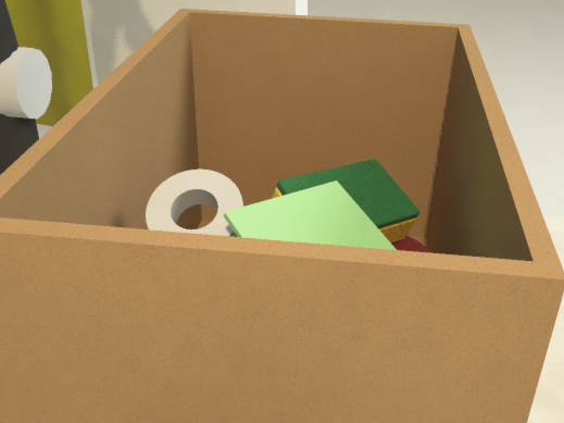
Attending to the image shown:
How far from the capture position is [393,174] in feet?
2.158

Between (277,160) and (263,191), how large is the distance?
4.0 cm

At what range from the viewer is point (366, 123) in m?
0.635

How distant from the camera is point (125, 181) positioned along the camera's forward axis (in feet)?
1.560

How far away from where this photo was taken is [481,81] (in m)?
0.461

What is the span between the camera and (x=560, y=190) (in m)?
2.167

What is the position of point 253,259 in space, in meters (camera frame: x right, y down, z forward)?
(-0.012, 0.020, 0.278)

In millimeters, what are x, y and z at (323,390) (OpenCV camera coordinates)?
(19, 83, 311)

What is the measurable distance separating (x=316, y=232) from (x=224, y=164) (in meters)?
0.274

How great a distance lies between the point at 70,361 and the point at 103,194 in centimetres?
14.2

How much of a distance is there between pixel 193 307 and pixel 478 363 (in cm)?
12.7

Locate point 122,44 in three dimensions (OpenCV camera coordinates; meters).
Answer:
(-0.426, -0.446, 1.805)

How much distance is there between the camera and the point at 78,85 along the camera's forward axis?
2.101 meters

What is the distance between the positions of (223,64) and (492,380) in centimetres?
42.0

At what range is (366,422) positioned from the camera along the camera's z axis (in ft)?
1.041

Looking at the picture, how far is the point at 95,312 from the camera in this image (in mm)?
305

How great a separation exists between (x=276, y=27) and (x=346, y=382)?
38.3 cm

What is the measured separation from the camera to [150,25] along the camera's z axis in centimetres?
174.9
